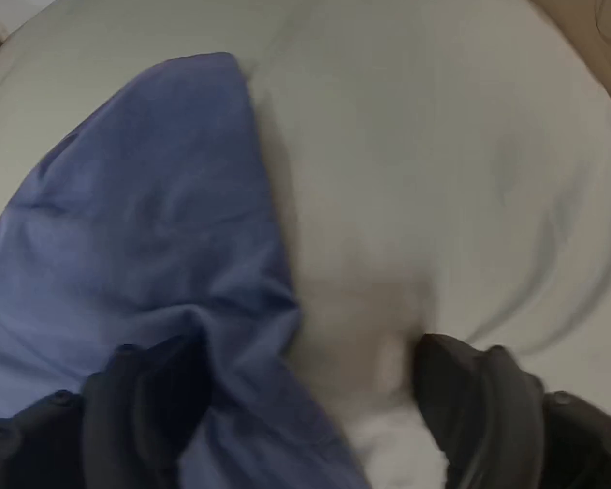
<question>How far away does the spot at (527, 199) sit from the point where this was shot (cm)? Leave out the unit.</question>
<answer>10.7</answer>
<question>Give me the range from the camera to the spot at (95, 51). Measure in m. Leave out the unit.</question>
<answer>0.162</answer>
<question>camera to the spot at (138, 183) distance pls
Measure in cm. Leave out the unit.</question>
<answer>11.9</answer>
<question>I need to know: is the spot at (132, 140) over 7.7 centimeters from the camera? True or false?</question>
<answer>true</answer>
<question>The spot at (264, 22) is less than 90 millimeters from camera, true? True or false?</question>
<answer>false</answer>
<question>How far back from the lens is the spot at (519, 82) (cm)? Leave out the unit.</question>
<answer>13.2</answer>
